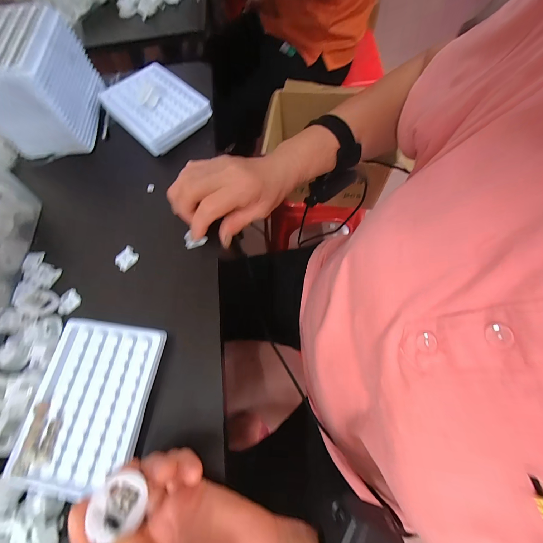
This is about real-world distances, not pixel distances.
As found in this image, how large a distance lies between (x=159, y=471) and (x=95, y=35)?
668 mm

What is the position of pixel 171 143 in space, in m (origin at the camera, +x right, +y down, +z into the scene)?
(-0.131, -0.166, 0.337)

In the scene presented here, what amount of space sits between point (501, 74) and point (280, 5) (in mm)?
582

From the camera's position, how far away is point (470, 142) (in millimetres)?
181

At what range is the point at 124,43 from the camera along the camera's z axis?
0.462 metres

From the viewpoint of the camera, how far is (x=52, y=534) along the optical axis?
200 mm

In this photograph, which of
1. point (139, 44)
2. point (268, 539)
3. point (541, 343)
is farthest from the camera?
point (139, 44)

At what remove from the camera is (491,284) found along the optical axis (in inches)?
5.92

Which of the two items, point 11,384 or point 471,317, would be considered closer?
point 471,317

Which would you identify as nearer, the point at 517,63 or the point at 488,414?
the point at 488,414

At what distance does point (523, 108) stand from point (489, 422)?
18.2 cm

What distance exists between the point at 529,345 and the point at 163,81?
18.77 inches

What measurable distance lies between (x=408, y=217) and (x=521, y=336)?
106 mm

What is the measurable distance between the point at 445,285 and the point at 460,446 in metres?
0.094

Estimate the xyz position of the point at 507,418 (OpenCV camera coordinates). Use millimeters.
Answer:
(124, 78, 136)

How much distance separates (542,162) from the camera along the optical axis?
0.142 meters

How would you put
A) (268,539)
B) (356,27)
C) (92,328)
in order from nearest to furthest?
(268,539)
(92,328)
(356,27)

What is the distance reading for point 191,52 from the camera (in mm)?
476

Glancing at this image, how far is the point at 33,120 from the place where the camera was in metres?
0.312

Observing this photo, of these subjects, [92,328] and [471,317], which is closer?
[471,317]

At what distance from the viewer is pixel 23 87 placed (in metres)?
0.282

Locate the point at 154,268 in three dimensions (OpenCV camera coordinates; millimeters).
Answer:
(-246, -6, 546)

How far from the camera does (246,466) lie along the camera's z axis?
0.414m
